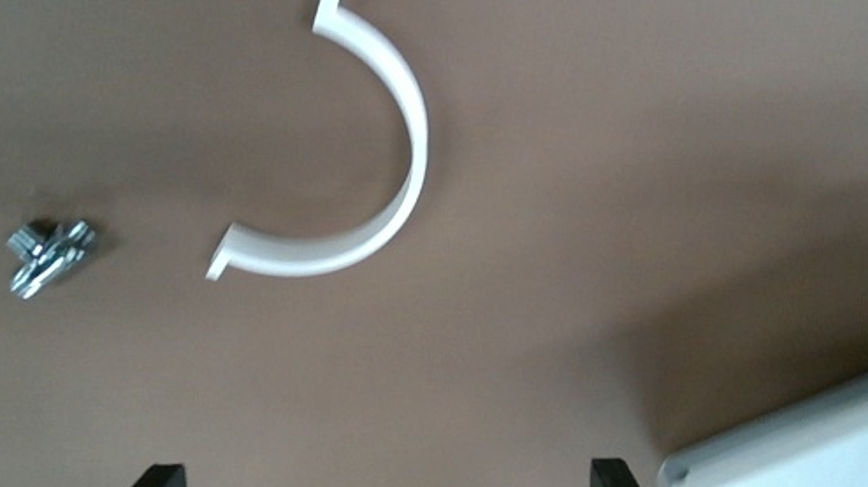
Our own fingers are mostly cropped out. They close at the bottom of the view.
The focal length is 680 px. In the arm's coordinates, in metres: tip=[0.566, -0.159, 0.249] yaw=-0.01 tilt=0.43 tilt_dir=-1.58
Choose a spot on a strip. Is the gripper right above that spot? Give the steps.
Strip: pixel (417, 141)
Where the gripper would land: (413, 114)
Gap right in the picture: about 0.001 m
Gap up in the picture: about -0.017 m
Picture right, in the arm's axes = (cos(yaw), sin(yaw)) = (cos(-0.01), sin(-0.01)) = (1.000, -0.010)
Picture up, in the arm's axes = (-sin(yaw), cos(yaw)) = (0.010, 1.000)
Move = gap right * picture right + gap up * picture up = 0.001 * (1.000, -0.010) + (-0.017) * (0.010, 1.000) = (0.001, -0.017) m
Goal = tip + move = (0.566, -0.159) + (0.001, -0.017) = (0.567, -0.176) m
Length of the move = sqrt(0.001^2 + (-0.017)^2) = 0.017 m
Lined up (within 0.02 m)? 0.017 < 0.02, so yes
